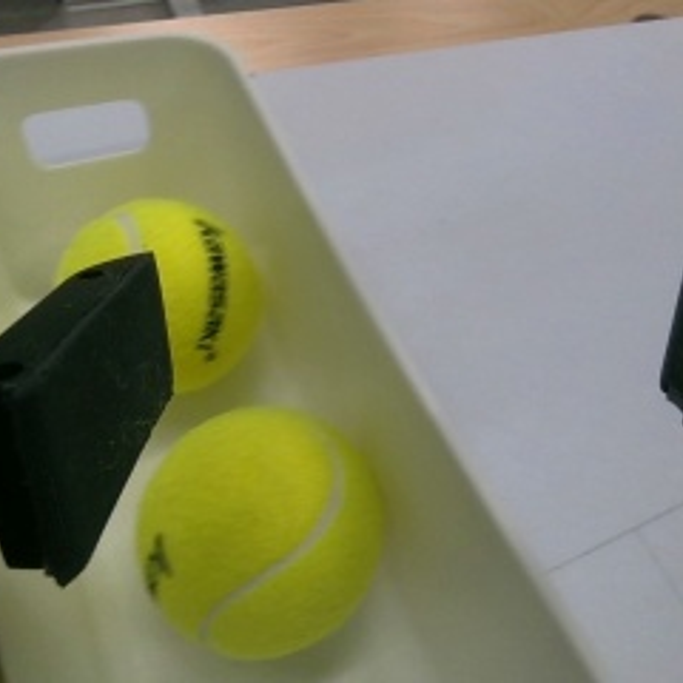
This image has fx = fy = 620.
Width of the yellow-green tennis ball near (260, 525) please.
A. 10.7 cm B. 6.2 cm
Answer: B
What's the distance from my viewpoint to the yellow-green tennis ball near (260, 525)?
A. 7.7 cm B. 28.4 cm C. 14.8 cm
Answer: C
